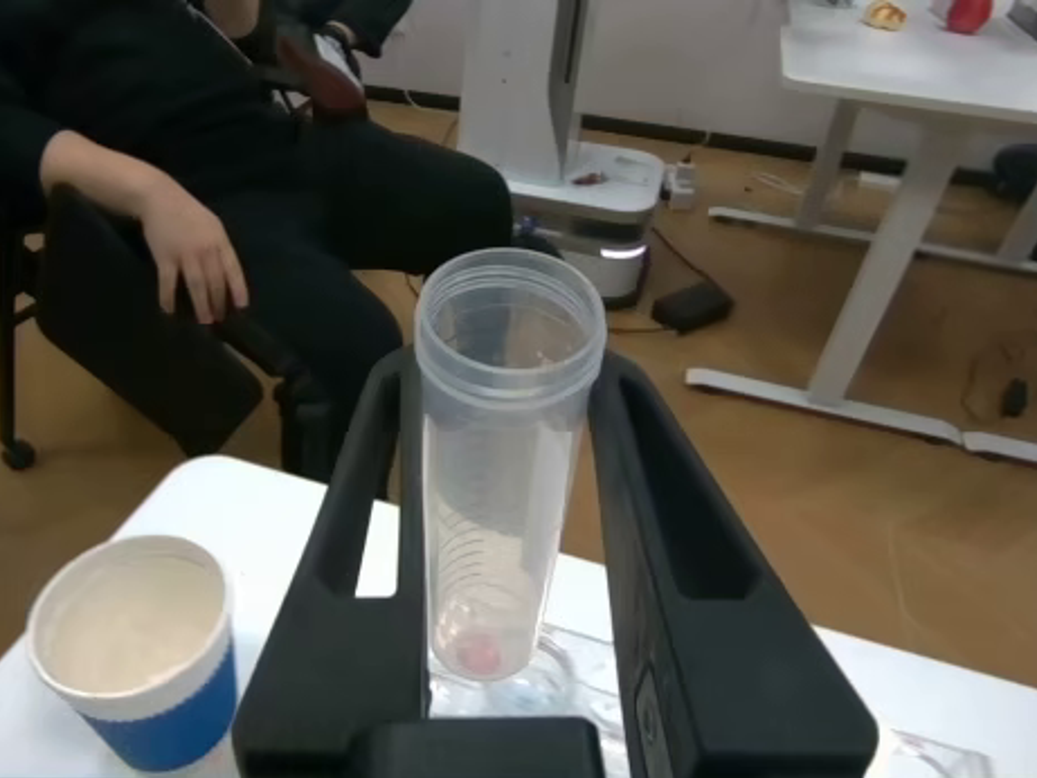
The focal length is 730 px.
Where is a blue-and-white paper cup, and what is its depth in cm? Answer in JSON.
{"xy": [138, 653], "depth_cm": 28.8}
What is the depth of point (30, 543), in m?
1.311
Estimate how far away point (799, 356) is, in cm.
181.4
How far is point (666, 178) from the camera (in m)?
2.471
